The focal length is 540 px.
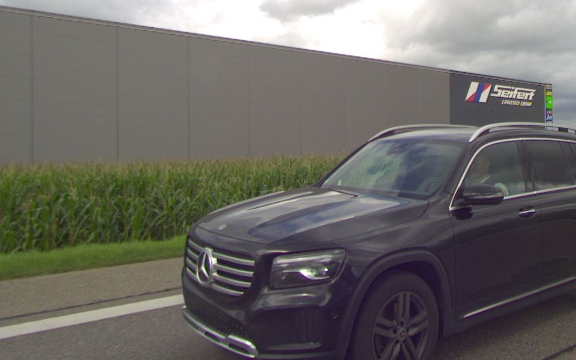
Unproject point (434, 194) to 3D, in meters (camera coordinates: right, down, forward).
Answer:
(1.60, 0.15, 5.72)

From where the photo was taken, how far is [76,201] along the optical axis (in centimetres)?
1206

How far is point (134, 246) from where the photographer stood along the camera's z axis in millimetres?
15065

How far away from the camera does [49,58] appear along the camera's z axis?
52315mm

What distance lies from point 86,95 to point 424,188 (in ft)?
175

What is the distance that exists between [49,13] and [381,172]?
178 ft

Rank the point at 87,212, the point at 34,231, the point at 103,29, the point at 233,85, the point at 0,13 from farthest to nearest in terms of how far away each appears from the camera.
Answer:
the point at 233,85 → the point at 103,29 → the point at 0,13 → the point at 87,212 → the point at 34,231

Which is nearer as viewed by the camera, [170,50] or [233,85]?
[170,50]

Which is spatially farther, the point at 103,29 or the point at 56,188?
the point at 103,29

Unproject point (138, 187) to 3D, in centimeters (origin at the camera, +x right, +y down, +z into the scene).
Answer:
(-354, 14, 1357)

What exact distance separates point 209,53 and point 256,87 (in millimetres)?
6756

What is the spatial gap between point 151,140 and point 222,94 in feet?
31.5

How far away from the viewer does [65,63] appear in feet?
174

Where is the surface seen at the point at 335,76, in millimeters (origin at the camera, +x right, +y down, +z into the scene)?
(6316, -13198, 70683)

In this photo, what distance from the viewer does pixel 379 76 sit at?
75.0 meters

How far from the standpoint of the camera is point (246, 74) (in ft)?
208

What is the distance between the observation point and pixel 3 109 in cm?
5064

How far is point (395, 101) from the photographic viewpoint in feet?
253

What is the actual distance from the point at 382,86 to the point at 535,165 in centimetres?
7289

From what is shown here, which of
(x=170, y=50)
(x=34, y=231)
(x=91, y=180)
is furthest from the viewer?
(x=170, y=50)

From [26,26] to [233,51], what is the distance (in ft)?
67.3

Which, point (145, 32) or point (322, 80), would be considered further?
point (322, 80)

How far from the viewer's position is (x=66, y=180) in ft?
44.4
